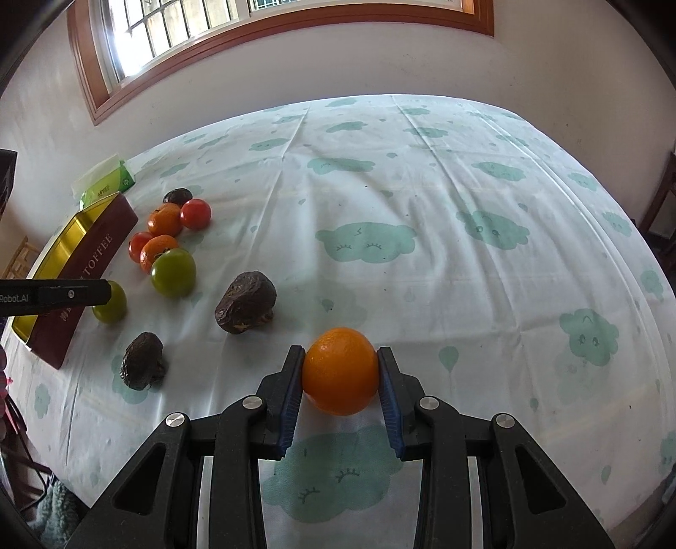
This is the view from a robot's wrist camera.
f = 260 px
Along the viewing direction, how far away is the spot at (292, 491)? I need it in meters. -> 0.093 meters
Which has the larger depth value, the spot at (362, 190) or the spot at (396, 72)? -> the spot at (396, 72)
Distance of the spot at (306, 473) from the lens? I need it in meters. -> 0.099 meters
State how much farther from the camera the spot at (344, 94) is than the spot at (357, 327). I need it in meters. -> 0.495 meters
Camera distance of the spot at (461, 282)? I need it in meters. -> 0.155 meters
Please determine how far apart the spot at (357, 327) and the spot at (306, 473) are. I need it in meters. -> 0.084 meters
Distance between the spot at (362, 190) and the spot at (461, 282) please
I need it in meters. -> 0.126 meters
